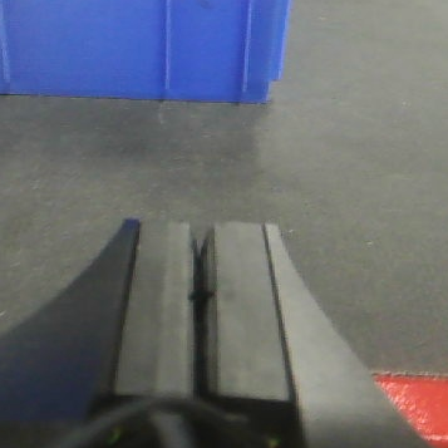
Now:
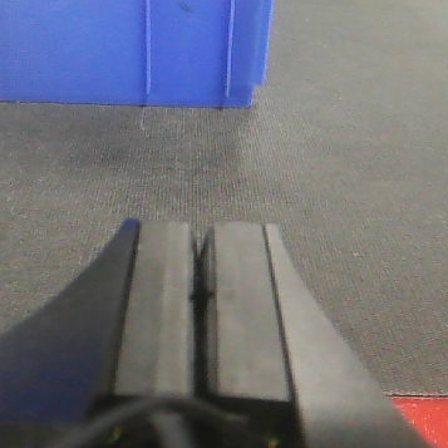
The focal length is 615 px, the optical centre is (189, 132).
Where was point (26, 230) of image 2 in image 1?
[52, 216]
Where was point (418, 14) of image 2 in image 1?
[432, 13]
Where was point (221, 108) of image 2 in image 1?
[238, 103]
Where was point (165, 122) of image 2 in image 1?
[183, 116]
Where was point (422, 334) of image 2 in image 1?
[435, 319]
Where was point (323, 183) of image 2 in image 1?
[338, 176]
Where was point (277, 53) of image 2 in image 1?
[293, 50]
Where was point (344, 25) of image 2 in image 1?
[358, 24]
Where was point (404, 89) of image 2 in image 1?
[418, 87]
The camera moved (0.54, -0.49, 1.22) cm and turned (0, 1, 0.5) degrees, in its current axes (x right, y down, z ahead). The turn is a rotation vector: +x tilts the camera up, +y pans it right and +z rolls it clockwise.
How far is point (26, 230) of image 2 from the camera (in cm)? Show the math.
In image 1: (52, 216)
Lens distortion: small
Corrected for the turn = (52, 216) rotated by (0, -1, -0.5) degrees = (41, 218)
Disparity in x = 41 - 26 = 15 px
Pixels from centre = 41 - 189 = -148 px
Depth = (focal length * move right - pixels from centre * move ahead) / disparity = (615 * 0.54 - (-148) * 1.22) / 15 = (332.1 - (-180.56)) / 15 = 512.66 / 15 = 34.2 cm
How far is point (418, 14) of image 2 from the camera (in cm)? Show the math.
In image 1: (432, 13)
Lens distortion: small
Corrected for the turn = (432, 13) rotated by (0, -1, -0.5) degrees = (419, 12)
Disparity in y = 12 - 14 = -2 px, too small to triangulate
Depth by eye ≈ 86.7 cm
